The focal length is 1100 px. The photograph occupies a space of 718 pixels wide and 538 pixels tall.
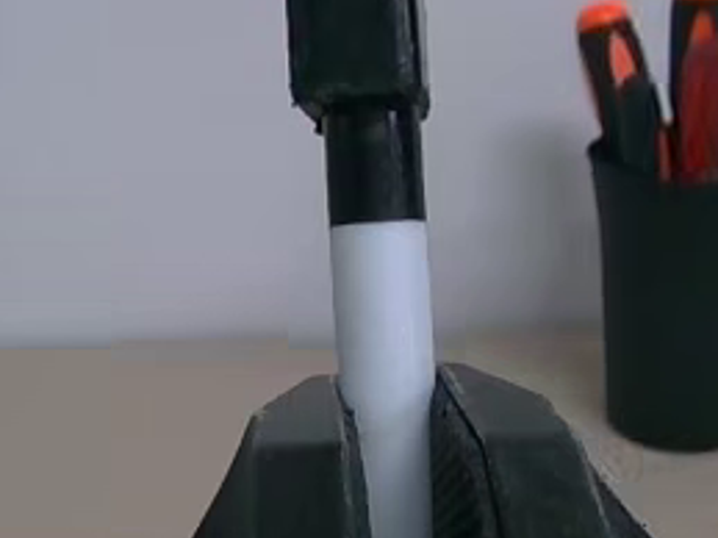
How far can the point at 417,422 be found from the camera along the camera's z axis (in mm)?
95

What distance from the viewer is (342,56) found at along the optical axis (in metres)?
0.097

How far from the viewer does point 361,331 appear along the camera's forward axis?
98 millimetres

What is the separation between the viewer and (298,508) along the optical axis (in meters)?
0.075

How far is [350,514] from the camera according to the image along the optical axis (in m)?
0.074

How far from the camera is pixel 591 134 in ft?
1.723

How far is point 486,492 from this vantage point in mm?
74

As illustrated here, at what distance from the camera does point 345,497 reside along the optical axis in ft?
0.249

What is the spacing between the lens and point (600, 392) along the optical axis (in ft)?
1.634
